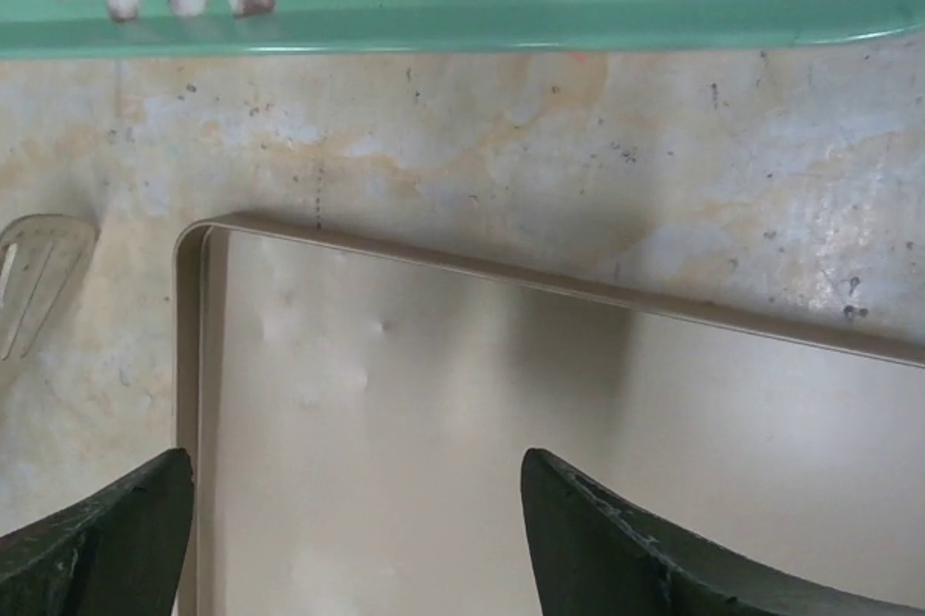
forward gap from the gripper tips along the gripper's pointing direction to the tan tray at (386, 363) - 54 millimeters
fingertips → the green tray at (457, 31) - 108 millimeters
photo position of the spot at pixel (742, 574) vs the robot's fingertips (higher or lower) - lower
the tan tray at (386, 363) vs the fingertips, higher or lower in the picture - higher
